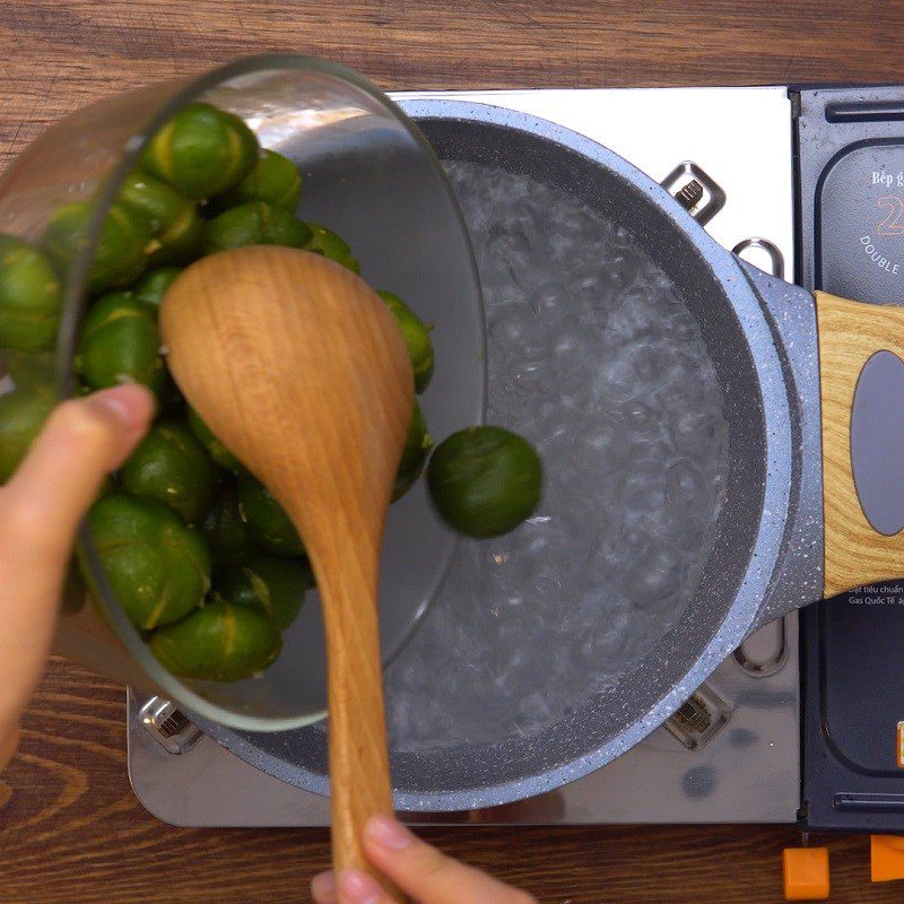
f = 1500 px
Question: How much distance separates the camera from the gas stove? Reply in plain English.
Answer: The gas stove sits about 56.4 centimeters away.

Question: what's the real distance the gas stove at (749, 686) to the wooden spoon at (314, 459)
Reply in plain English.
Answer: Just about 22.7 centimeters.

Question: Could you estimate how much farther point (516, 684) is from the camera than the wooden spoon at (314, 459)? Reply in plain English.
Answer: I'd say 13.7 centimeters.

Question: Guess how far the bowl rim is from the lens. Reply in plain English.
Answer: It's 37.1 centimeters away.

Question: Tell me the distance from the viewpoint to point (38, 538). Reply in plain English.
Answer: About 37.0 centimeters from the camera.

